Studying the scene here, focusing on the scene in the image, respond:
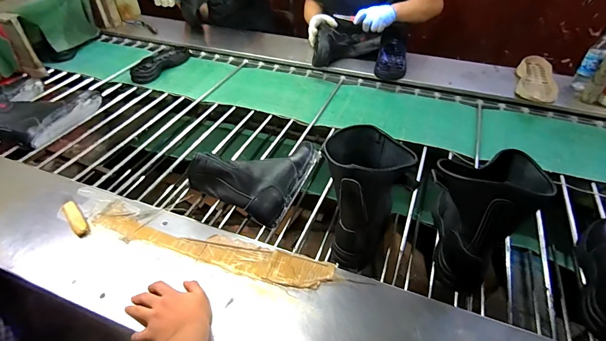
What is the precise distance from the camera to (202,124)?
1120 millimetres

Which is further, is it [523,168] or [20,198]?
[20,198]

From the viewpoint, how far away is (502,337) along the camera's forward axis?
56.6cm

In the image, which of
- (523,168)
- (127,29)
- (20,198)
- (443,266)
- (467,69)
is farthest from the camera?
(127,29)

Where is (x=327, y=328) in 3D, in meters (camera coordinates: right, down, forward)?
(0.042, 0.263, 0.559)

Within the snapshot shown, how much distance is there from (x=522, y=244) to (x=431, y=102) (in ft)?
1.85

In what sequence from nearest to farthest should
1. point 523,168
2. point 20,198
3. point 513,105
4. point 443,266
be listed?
point 523,168, point 443,266, point 20,198, point 513,105

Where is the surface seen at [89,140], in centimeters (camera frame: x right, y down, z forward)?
(-65.9, -9.2, 103.7)

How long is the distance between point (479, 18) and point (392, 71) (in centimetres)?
161.6

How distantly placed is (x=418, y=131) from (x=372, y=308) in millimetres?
627

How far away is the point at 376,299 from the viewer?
0.61 metres

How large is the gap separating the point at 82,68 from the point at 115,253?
1.05 metres

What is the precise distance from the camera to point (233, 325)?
1.910 feet

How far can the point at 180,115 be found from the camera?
1.13 m

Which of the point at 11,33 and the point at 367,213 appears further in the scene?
the point at 11,33

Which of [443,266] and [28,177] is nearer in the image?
[443,266]

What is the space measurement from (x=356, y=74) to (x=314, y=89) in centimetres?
19.1

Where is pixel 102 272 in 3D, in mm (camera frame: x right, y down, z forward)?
(-389, 199, 651)

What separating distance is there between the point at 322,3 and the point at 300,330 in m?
1.50

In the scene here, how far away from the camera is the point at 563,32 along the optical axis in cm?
218.0

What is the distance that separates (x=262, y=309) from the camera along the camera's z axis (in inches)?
23.23

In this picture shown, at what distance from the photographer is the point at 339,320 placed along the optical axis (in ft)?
1.89

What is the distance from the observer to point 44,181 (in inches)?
32.37
